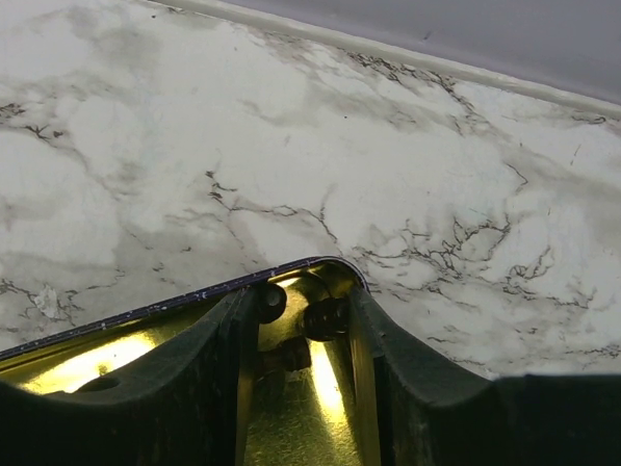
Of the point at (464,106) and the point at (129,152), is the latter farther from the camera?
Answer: No.
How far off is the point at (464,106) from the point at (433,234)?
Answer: About 72 mm.
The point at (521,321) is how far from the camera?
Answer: About 214 mm.
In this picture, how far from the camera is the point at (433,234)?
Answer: About 216 mm.
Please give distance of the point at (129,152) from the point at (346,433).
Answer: About 152 mm.
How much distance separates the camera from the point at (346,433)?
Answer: About 186 mm.
